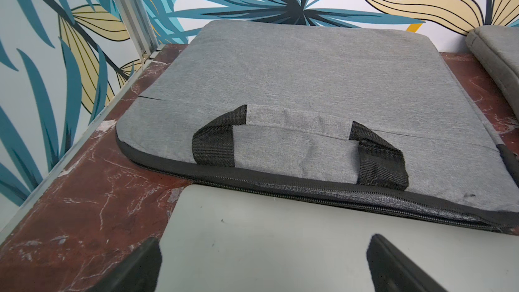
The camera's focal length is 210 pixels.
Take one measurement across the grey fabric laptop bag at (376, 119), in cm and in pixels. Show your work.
Actual span ≈ 39.4 cm
Edge pixels: (152, 84), (499, 139)
Span in the image = sqrt((499 - 152)^2 + (139 - 84)^2) = 351 px
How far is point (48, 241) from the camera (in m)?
0.18
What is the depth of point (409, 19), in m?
0.38
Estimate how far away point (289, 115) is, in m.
0.21
